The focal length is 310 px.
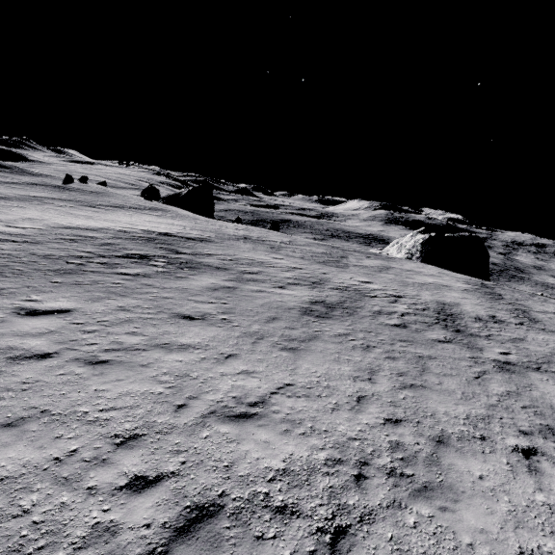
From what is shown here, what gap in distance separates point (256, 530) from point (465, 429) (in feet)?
20.5

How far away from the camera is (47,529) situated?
4405 millimetres

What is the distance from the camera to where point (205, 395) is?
306 inches

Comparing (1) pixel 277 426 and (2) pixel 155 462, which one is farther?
(1) pixel 277 426

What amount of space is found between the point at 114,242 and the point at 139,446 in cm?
1946

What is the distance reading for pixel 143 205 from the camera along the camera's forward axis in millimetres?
47741

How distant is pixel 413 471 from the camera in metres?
6.36

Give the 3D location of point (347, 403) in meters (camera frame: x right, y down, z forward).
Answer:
(1.92, 3.43, 8.36)

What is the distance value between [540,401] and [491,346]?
15.9ft

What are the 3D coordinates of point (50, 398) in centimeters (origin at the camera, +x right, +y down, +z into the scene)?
(-489, 262, 688)

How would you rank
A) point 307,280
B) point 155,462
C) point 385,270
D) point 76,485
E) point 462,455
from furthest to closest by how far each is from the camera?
point 385,270 > point 307,280 > point 462,455 > point 155,462 > point 76,485

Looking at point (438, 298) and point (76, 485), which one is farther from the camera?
point (438, 298)

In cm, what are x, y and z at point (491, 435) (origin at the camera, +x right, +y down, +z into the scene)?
(568, 417, 796)

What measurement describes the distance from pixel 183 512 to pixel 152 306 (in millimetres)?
8933

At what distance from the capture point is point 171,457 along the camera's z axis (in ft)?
19.2

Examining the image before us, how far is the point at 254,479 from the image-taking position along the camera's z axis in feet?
18.5

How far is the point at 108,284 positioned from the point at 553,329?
26121mm

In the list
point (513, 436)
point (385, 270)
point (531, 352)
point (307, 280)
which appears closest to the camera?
point (513, 436)

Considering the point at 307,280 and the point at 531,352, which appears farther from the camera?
the point at 307,280

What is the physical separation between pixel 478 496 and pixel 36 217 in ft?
106

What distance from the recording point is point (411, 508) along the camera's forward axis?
5.52 m

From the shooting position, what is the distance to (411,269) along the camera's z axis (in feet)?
108

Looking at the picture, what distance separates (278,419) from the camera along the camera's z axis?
731 cm
